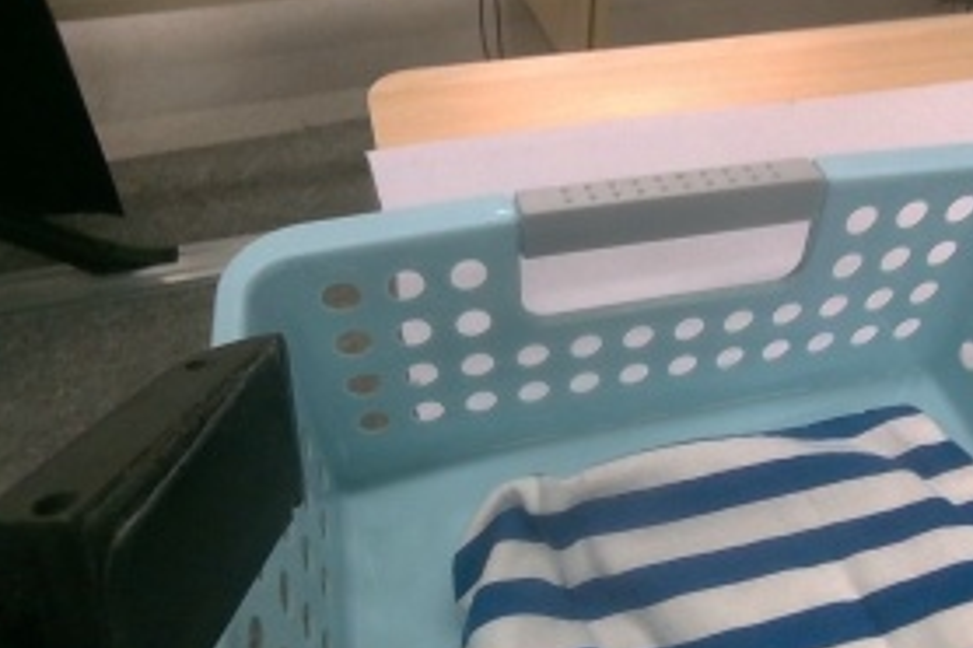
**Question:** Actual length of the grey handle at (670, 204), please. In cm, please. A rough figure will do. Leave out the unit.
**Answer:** 8

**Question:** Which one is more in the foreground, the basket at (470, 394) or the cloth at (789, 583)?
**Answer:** cloth

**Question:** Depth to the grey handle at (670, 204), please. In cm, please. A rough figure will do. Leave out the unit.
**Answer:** 19

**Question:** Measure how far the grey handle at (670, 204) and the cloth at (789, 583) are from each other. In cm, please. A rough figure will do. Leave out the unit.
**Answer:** 9

